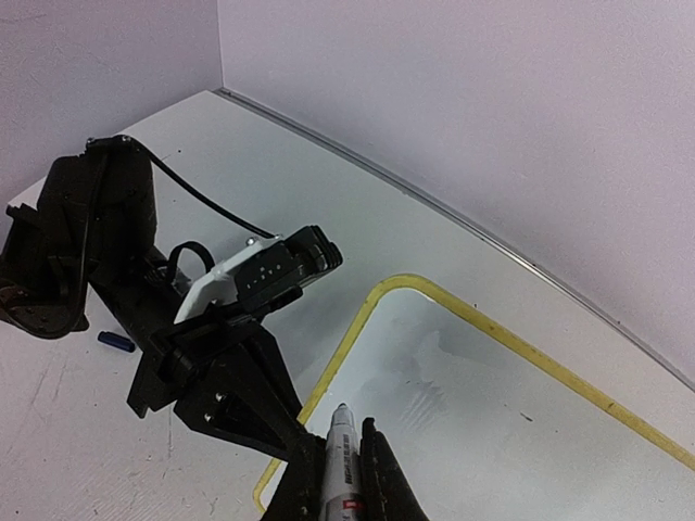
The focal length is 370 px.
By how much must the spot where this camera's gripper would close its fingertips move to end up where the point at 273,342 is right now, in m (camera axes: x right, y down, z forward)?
(-0.044, 0.001, 0.136)

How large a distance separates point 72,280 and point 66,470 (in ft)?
0.688

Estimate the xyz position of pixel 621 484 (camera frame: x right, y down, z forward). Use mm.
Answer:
(298, 238, 266)

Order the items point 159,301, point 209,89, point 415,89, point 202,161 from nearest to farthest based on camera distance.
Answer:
point 159,301
point 415,89
point 202,161
point 209,89

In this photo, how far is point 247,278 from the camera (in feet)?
0.608

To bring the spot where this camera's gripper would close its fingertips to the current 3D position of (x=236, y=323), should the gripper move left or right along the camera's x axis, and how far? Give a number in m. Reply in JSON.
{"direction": "left", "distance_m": 0.065}

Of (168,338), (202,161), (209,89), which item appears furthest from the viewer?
(209,89)

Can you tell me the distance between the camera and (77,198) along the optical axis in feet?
0.555

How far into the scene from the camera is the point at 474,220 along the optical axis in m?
0.516

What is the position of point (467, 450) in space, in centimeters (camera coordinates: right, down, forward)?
(11.7, 17.5, 29.8)

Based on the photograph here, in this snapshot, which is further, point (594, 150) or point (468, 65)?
point (468, 65)

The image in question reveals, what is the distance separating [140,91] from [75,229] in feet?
1.869

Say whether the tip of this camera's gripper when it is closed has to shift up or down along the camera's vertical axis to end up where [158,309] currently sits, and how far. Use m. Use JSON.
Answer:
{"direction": "up", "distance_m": 0.020}

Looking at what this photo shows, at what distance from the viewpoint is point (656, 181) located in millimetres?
300

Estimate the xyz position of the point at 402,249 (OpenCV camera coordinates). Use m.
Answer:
(0.076, -0.013, 0.447)

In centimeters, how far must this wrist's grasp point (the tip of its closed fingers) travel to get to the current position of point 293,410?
12.1

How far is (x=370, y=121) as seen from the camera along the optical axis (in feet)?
1.782

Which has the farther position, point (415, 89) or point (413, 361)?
point (415, 89)

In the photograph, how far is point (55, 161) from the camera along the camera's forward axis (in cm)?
17.7

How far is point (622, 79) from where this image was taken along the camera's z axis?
272mm

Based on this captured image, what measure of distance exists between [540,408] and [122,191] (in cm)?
40.2

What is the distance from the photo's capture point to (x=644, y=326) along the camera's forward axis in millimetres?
390

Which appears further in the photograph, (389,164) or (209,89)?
(209,89)

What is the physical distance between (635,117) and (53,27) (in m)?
0.792

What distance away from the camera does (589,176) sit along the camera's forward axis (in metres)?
0.360

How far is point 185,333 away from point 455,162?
42.1 centimetres

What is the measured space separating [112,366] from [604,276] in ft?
1.935
